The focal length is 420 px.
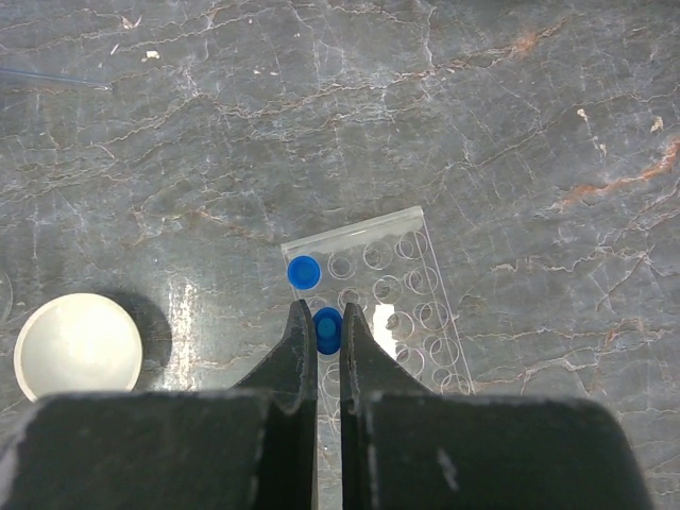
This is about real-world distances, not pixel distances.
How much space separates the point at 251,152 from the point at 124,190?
0.078 m

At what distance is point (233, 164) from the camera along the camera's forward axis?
0.811 feet

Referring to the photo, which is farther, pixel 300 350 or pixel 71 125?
pixel 71 125

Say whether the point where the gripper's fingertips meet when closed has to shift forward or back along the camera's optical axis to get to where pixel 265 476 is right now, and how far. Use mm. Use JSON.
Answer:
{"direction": "back", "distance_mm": 114}

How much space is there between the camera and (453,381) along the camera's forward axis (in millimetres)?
241

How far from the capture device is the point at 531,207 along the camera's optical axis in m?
0.250

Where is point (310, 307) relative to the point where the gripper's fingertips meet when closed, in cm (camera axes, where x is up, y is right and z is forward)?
(-0.9, -1.4, 9.3)

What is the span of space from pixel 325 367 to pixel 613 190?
0.805 feet

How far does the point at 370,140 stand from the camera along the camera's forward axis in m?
0.250

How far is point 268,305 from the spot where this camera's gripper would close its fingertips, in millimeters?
101

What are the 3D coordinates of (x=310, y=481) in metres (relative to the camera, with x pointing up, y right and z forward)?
(-0.035, -0.004, 0.065)

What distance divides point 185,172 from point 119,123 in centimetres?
5.0

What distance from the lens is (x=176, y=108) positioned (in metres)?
0.249

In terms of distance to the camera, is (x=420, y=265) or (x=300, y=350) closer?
(x=300, y=350)

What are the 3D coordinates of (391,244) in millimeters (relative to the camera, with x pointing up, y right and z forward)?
(7, 32, 246)

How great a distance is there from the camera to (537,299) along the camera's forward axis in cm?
24.6

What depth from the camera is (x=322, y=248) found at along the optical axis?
9.64 inches

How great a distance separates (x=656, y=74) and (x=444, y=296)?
0.195 metres

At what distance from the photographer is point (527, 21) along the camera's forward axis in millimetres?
259

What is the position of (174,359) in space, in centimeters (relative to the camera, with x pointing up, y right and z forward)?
(-6.0, -9.4, 23.8)

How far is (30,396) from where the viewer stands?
0.696ft

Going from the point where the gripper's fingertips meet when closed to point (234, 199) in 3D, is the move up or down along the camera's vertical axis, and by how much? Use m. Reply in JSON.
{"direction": "up", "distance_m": 0.054}

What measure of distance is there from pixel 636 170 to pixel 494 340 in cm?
13.9

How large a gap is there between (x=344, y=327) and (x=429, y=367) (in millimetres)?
142

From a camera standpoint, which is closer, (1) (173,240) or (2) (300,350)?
(2) (300,350)
